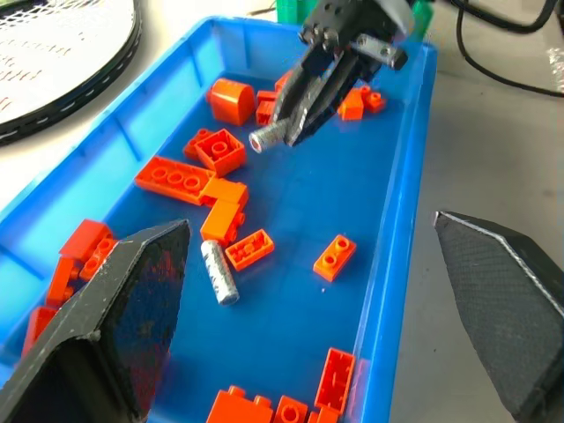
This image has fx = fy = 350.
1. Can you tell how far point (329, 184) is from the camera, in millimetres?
280 mm
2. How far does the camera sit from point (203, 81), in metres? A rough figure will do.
0.35 m
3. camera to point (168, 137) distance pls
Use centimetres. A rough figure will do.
32 cm
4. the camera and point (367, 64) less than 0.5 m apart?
yes
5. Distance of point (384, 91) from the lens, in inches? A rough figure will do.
13 in
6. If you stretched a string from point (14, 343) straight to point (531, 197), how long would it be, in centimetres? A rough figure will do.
38 cm
